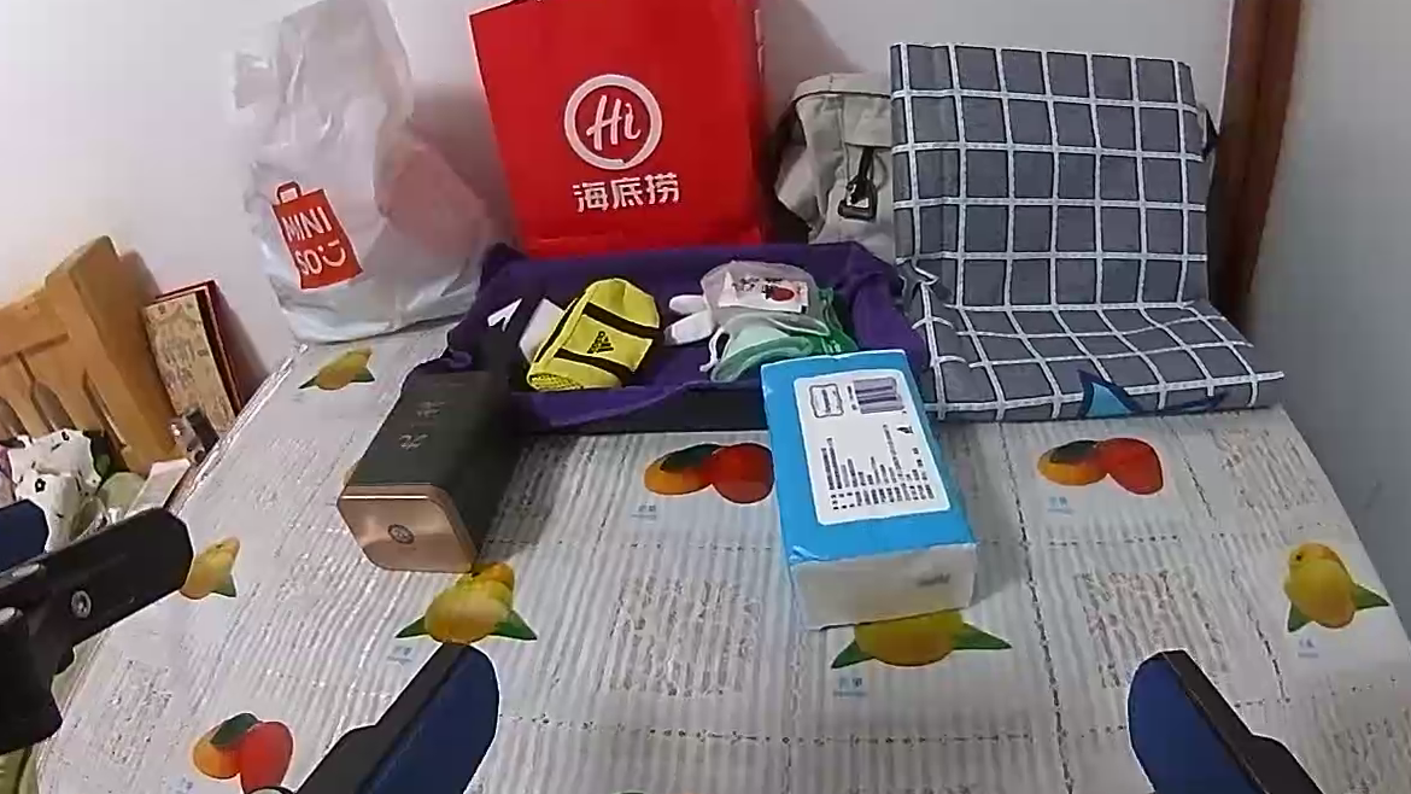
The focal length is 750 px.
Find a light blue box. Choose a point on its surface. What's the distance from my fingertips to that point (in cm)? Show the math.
Where the fingertips would meet: at (820, 643), depth ~ 12.9 cm
Light blue box: at (876, 535), depth ~ 34.2 cm
Forward = object depth - fingertip depth = 34.2 - 12.9 = 21.3 cm
Right of the fingertips ~ 2.7 cm
Down from the fingertips ~ 0.8 cm
Distance = sqrt(forward**2 + right**2 + down**2) = sqrt(21.3**2 + 2.7**2 + 0.8**2) = 21.5 cm
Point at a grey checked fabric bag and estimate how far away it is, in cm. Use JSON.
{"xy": [1051, 181], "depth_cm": 53.9}
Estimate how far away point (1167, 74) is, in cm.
51.7
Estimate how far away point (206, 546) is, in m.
0.423
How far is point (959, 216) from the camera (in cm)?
54.2
